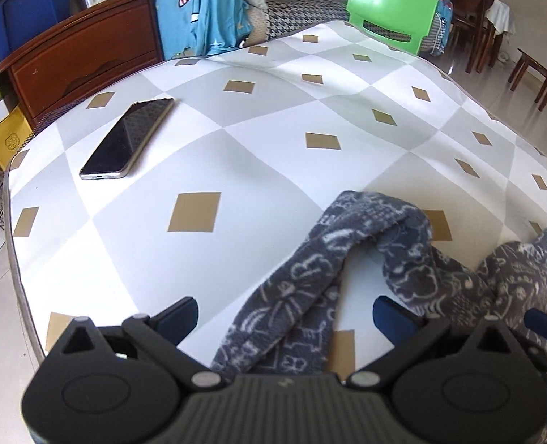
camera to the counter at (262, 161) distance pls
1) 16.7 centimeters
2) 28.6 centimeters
2) 28.6 centimeters
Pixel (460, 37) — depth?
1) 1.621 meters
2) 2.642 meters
1) 1.621 meters
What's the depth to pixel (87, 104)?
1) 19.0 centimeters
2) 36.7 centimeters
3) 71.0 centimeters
2) 36.7 centimeters
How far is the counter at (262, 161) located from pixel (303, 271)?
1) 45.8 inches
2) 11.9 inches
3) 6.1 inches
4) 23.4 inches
3) 6.1 inches
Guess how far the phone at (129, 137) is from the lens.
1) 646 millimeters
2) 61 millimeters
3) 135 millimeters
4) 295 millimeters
4) 295 millimeters
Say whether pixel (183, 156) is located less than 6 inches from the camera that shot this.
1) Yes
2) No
2) No
